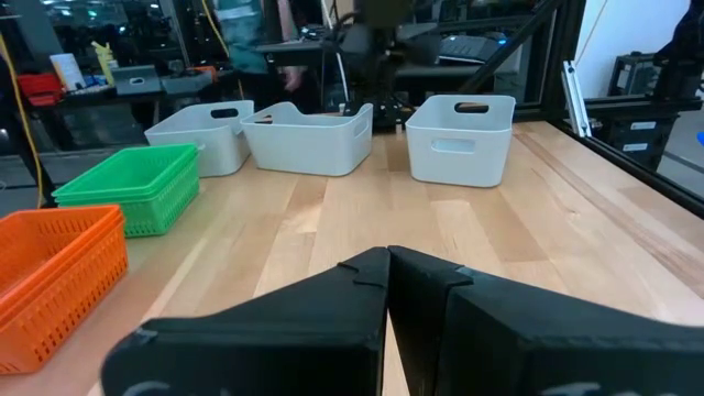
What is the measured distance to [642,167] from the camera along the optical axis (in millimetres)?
478

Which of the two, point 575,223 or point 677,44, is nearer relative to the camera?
point 575,223

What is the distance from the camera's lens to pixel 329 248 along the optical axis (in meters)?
0.39

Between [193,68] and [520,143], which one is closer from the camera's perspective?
[520,143]

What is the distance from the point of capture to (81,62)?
1760mm

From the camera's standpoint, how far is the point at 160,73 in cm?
163.5

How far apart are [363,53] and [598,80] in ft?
6.91

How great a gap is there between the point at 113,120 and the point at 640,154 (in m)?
3.23

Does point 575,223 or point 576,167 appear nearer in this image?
point 575,223

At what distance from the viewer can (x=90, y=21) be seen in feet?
8.00

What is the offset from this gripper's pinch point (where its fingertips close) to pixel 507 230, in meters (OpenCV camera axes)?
(0.157, 0.014, 0.278)

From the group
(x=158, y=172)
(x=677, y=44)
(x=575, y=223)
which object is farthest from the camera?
(x=677, y=44)

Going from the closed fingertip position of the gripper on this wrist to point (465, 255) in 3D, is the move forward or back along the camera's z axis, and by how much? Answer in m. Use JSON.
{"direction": "forward", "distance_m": 0.247}

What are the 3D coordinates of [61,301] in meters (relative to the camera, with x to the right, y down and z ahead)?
(-0.247, 0.085, 0.295)

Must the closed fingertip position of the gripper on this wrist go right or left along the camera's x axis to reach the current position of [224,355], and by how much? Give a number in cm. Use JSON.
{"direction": "left", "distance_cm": 2.3}

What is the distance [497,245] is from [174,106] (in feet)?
5.81

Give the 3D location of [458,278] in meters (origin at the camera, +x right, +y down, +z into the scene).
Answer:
(0.019, 0.014, 0.064)

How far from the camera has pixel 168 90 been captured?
5.324 feet

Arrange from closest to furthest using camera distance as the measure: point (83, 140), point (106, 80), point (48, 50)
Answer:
point (106, 80) < point (48, 50) < point (83, 140)

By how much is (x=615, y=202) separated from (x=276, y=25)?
1011 millimetres

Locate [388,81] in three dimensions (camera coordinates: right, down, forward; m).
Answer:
(0.059, -0.208, 0.626)

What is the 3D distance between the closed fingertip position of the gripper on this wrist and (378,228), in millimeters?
307

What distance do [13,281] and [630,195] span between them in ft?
2.30

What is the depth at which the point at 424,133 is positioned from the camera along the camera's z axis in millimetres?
472

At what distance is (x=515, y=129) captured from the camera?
2.194 feet

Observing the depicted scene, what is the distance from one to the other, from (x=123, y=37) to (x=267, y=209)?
109.61 inches

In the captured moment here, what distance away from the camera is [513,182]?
0.49m
